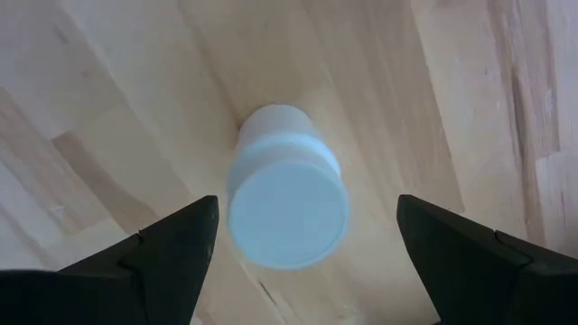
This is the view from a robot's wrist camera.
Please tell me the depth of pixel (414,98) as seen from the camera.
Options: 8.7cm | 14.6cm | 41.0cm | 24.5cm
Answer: 14.6cm
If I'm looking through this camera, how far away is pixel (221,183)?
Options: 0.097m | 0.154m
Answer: 0.154m
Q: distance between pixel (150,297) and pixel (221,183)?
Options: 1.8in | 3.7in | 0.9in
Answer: 3.7in
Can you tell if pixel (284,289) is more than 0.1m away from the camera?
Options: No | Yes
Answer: Yes
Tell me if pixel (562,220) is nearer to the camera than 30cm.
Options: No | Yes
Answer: Yes
